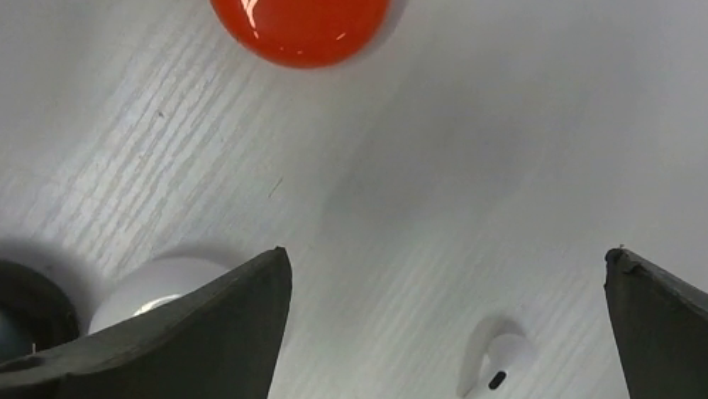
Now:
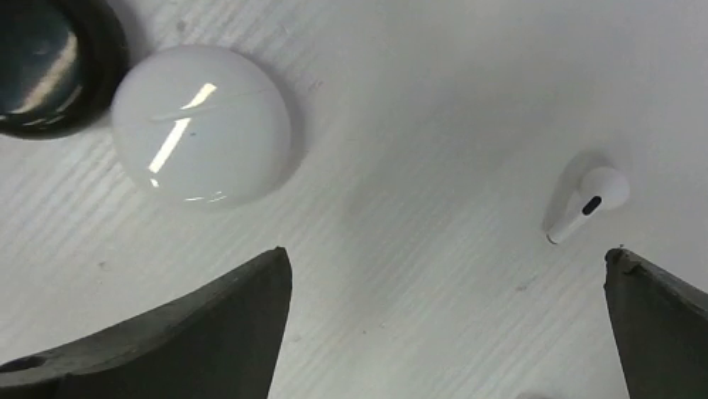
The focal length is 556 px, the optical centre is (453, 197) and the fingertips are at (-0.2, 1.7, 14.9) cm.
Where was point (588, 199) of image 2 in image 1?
[493, 373]
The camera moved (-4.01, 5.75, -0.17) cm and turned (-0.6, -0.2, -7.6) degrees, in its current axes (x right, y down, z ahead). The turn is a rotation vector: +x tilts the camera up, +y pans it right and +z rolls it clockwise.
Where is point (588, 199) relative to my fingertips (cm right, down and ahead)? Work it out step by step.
Match in image 1: (493, 373)
Lens distortion: small
With the camera's turn undone = (493, 373) rotated by (0.6, 0.2, 7.6) degrees = (472, 371)
Parallax in y = 371 − 199 = 172 px
Pixels from centre = 371 − 197 = 174 px
Depth = (focal length × move down − pixels from centre × move ahead) ÷ parallax = (556 × 5.75 − 174 × (-0.17)) ÷ 172 = (3197 − (-29.58)) ÷ 172 = 3226.58 ÷ 172 = 18.8 cm
Right of the camera = (x − centre x) × depth ÷ focal length = (588 − 453) × 18.8 ÷ 556 = 4.6 cm
Down from the camera = (y − centre y) × depth ÷ focal length = (199 − 197) × 18.8 ÷ 556 = 0.1 cm
From the fingertips = (right, down, depth) − fingertips = (4.6, 0.1, 18.8) − (-0.2, 1.7, 14.9) = (4.8, -1.6, 3.9) cm
If I closed now, would that point be between the fingertips? no
